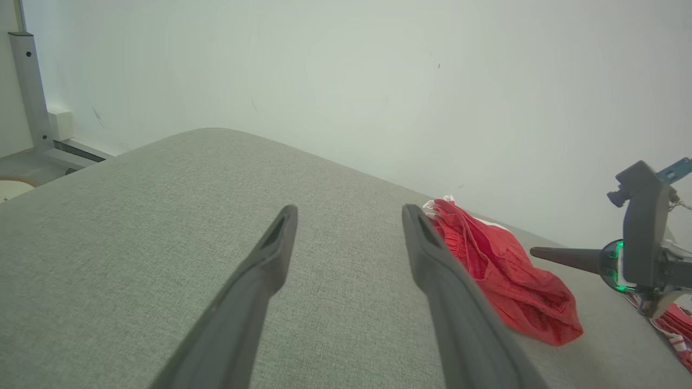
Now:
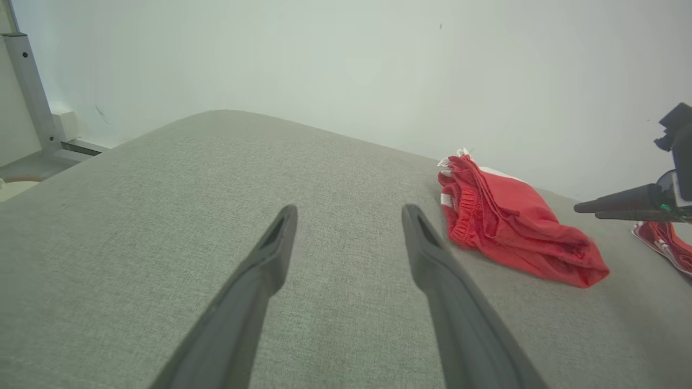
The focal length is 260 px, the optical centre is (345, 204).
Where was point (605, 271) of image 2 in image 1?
[579, 331]
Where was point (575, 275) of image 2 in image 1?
[549, 332]
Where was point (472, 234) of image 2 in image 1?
hidden
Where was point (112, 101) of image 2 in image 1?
[111, 106]
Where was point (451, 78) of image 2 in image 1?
[446, 116]
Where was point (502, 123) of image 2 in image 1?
[493, 163]
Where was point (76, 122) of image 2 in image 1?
[72, 123]
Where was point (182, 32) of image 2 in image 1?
[188, 48]
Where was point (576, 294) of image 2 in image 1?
[549, 352]
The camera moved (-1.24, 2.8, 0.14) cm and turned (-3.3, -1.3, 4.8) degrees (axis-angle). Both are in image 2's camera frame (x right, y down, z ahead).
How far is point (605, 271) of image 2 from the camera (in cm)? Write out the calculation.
In image 1: (579, 331)
Lens distortion: too large to triangulate
Depth by eye ~ 26.1 cm
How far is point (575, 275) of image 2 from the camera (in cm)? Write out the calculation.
In image 1: (549, 332)
Lens distortion: too large to triangulate
Depth by eye ~ 26.7 cm
